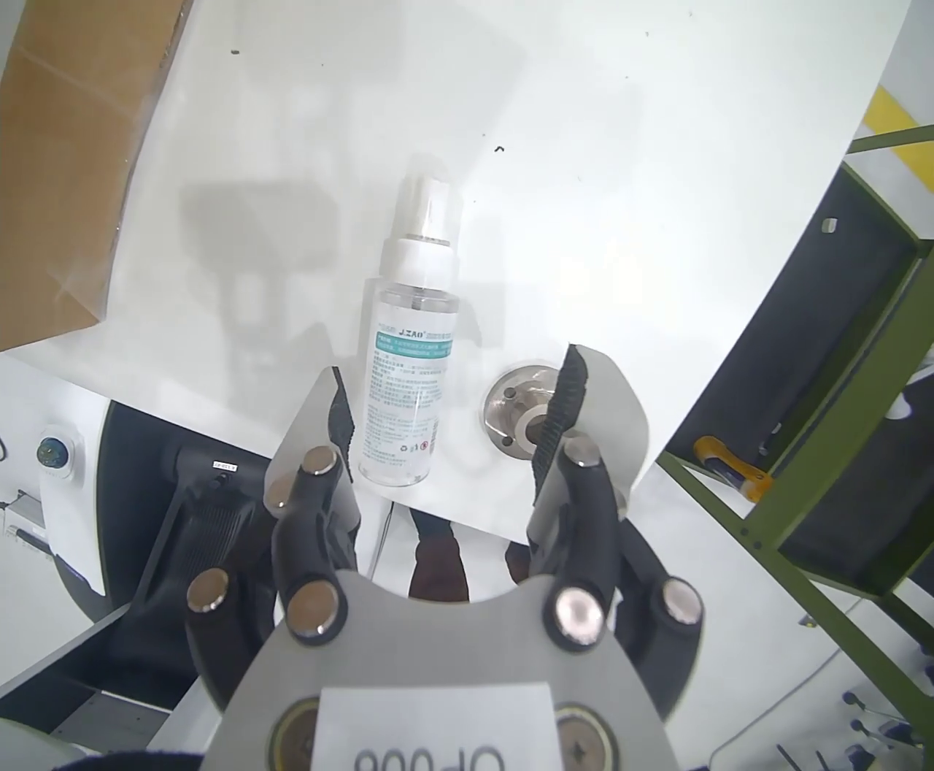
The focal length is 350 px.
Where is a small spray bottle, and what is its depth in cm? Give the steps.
Location: (417, 306)
Endpoints: (386, 484), (436, 180)
Size in pixels = √((436 - 386)² + (484 - 180)²) = 308 px
True size ≈ 14.9 cm
Distance from the camera = focal length × true size / size in pixels = 350 × 14.9 / 308 = 16.9 cm
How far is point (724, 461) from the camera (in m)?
0.735
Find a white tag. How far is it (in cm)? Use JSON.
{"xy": [484, 726], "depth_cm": 4.4}
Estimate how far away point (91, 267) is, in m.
0.163
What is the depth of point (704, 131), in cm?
15.4
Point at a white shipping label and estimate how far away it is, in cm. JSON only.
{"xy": [410, 344], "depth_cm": 15.8}
